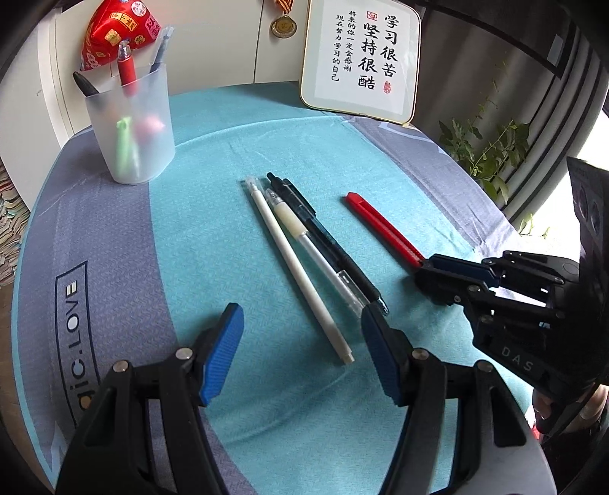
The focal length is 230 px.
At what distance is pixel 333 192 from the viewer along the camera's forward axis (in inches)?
7.67

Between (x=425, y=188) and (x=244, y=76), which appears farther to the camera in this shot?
(x=244, y=76)

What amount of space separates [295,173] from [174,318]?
152 mm

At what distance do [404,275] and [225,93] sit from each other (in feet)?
1.176

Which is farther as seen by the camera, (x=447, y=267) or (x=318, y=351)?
(x=447, y=267)

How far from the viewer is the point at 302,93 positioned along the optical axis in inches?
10.79

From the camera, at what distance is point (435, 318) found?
0.465 feet

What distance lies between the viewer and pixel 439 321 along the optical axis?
0.140 m

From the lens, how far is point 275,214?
167mm

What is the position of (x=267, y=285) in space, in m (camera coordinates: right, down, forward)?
(-0.023, 0.022, 0.137)

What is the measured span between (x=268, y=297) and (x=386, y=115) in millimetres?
333

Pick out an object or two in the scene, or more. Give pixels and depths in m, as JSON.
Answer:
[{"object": "black pen", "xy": [327, 244], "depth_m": 0.156}, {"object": "white pen", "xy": [297, 270], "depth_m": 0.141}, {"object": "teal worktop", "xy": [213, 229], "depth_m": 0.153}, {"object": "frosted pen cup", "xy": [131, 126], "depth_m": 0.124}, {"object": "red utility knife", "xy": [381, 229], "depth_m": 0.173}]

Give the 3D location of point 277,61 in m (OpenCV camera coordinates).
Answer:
(-0.076, -0.493, 0.469)

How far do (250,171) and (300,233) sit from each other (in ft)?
0.272

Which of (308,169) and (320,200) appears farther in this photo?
(308,169)

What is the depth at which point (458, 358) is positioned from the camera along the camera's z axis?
0.414ft

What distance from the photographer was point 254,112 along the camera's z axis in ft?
0.854

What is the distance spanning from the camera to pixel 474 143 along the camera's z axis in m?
0.462
